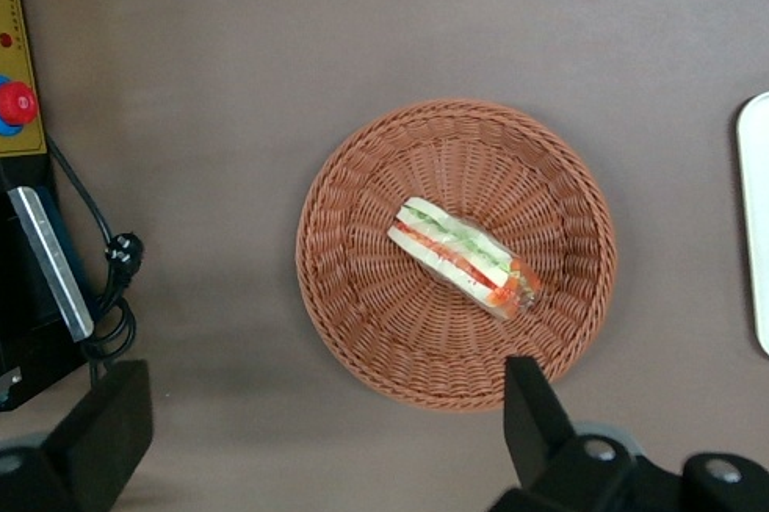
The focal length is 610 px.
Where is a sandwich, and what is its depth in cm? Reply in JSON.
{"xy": [465, 259], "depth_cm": 50.6}
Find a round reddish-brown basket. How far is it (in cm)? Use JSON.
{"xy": [382, 315], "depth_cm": 61.4}
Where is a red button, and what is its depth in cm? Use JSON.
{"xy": [16, 104], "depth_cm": 58.2}
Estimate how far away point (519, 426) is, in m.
0.133
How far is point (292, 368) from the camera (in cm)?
64.6
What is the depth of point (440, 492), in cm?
64.0
